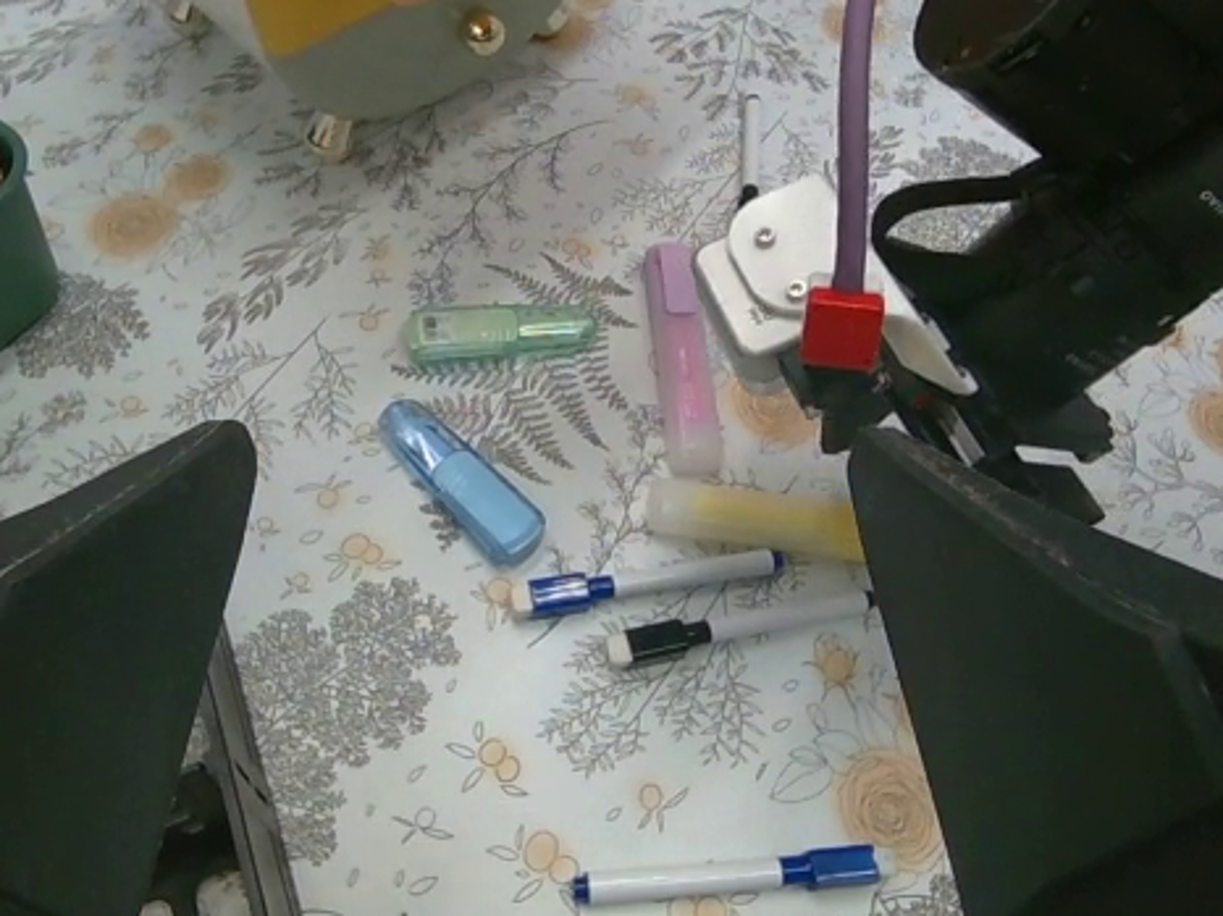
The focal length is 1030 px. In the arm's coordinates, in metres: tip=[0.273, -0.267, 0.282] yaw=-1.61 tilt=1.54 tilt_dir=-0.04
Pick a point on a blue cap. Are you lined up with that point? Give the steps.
Blue cap: at (822, 867)
Where the gripper would land if lowered straight down: (478, 833)
Error right in the image ≈ 0.116 m
Error up in the image ≈ -0.010 m
Image right, in the arm's axes = (cos(yaw), sin(yaw)) = (cos(-1.61), sin(-1.61)) = (-0.039, -0.999)
Image up, in the arm's axes = (-sin(yaw), cos(yaw)) = (0.999, -0.039)
Move = error right * image right + error up * image up = 0.116 * (-0.039, -0.999) + (-0.010) * (0.999, -0.039) = (-0.015, -0.115) m
Target = tip + move = (0.273, -0.267) + (-0.015, -0.115) = (0.258, -0.382) m
Distance to move = sqrt((-0.015)^2 + (-0.115)^2) = 0.116 m
Lined up (within 0.02 m)? 0.116 >= 0.02, so no
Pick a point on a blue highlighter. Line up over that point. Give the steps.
Blue highlighter: at (489, 510)
Where the gripper would land if lowered straight down: (478, 833)
Error right in the image ≈ -0.002 m
Error up in the image ≈ 0.114 m
Image right, in the arm's axes = (cos(yaw), sin(yaw)) = (cos(-1.61), sin(-1.61)) = (-0.039, -0.999)
Image up, in the arm's axes = (-sin(yaw), cos(yaw)) = (0.999, -0.039)
Move = error right * image right + error up * image up = -0.002 * (-0.039, -0.999) + 0.114 * (0.999, -0.039) = (0.114, -0.002) m
Target = tip + move = (0.273, -0.267) + (0.114, -0.002) = (0.387, -0.269) m
Distance to move = sqrt(0.114^2 + (-0.002)^2) = 0.114 m
Lined up before the move (within 0.02 m)? 0.114 >= 0.02, so no
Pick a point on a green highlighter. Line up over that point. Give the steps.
Green highlighter: at (442, 334)
Where the gripper would land if lowered straight down: (478, 833)
Error right in the image ≈ -0.028 m
Error up in the image ≈ 0.197 m
Image right, in the arm's axes = (cos(yaw), sin(yaw)) = (cos(-1.61), sin(-1.61)) = (-0.039, -0.999)
Image up, in the arm's axes = (-sin(yaw), cos(yaw)) = (0.999, -0.039)
Move = error right * image right + error up * image up = -0.028 * (-0.039, -0.999) + 0.197 * (0.999, -0.039) = (0.198, 0.020) m
Target = tip + move = (0.273, -0.267) + (0.198, 0.020) = (0.471, -0.247) m
Distance to move = sqrt(0.198^2 + 0.020^2) = 0.199 m
Lined up before the move (within 0.02 m)? 0.199 >= 0.02, so no
